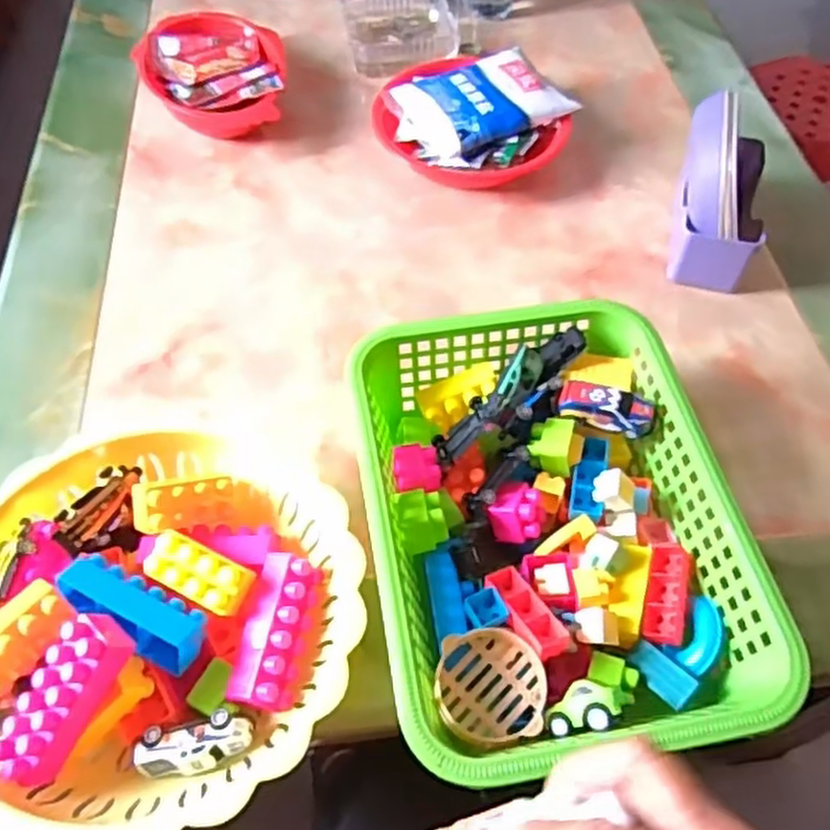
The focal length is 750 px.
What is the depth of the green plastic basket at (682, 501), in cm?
48.9
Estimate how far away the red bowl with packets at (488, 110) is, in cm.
75.1
